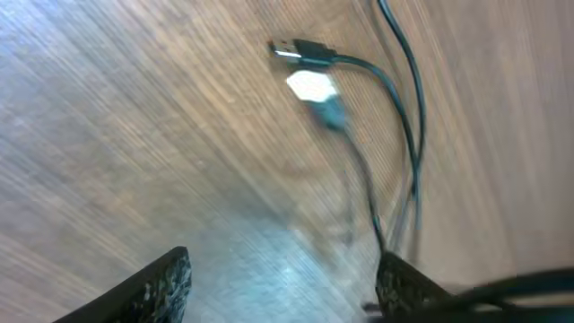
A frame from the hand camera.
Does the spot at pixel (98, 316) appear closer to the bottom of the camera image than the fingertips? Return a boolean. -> True
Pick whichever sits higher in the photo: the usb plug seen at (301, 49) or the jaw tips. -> The usb plug seen at (301, 49)
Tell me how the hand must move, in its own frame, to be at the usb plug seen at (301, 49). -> Right: 0.3 in, up: 2.3 in and forward: 3.4 in
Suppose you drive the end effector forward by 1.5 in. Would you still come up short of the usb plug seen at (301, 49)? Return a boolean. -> True
